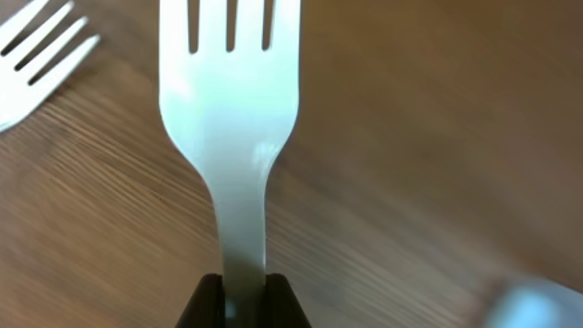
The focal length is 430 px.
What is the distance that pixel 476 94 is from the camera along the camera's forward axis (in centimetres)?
21.8

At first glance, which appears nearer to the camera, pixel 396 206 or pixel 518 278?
pixel 396 206

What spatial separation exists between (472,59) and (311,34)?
3.35 inches

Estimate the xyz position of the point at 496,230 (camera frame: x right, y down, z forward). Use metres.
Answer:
(0.107, 0.034, 0.240)

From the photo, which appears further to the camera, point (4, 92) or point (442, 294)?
point (442, 294)

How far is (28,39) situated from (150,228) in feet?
0.270

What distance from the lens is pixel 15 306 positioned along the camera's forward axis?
0.154m

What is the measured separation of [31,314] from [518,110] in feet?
0.788

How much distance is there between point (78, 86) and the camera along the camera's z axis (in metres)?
0.148

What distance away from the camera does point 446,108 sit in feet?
0.696

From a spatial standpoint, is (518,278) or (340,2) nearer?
(340,2)

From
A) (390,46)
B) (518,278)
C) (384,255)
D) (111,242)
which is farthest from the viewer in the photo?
(518,278)

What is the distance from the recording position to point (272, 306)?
7.8cm

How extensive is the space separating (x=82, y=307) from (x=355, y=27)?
0.159m

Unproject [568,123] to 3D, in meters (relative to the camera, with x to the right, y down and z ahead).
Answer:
(0.148, -0.022, 0.245)

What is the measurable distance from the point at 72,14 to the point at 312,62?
0.309ft

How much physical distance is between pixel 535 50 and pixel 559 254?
117mm

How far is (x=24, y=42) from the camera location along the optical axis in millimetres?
138

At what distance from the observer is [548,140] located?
9.52 inches

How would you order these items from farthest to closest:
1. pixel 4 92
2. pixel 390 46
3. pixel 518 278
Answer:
pixel 518 278, pixel 390 46, pixel 4 92

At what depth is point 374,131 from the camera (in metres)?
0.199

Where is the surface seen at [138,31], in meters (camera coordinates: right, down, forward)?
(-0.056, -0.049, 0.152)

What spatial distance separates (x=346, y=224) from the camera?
20.3 cm
